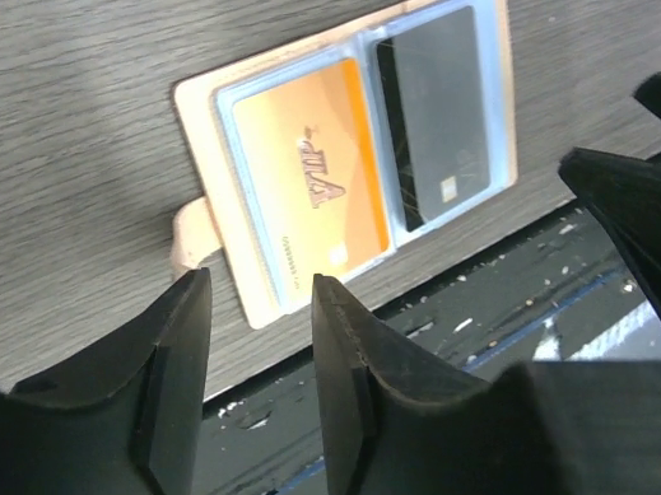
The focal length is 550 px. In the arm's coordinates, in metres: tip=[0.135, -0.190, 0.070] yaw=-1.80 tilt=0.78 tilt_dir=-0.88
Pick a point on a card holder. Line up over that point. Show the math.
Card holder: at (349, 130)
Spot straight below the gripper: (177, 229)
Error right in the picture ~ 0.069 m
Error up in the picture ~ 0.031 m
Picture right, in the arm's axes = (cos(yaw), sin(yaw)) = (cos(-1.80), sin(-1.80)) = (-0.227, -0.974)
Picture up, in the arm's axes = (-sin(yaw), cos(yaw)) = (0.974, -0.227)
Move = error right * picture right + error up * picture up = 0.069 * (-0.227, -0.974) + 0.031 * (0.974, -0.227) = (0.015, -0.074) m
Target = tip + move = (0.135, -0.190) + (0.015, -0.074) = (0.150, -0.264) m
Length of the move = sqrt(0.015**2 + (-0.074)**2) = 0.076 m
Lined up already (within 0.02 m)? 0.076 >= 0.02, so no
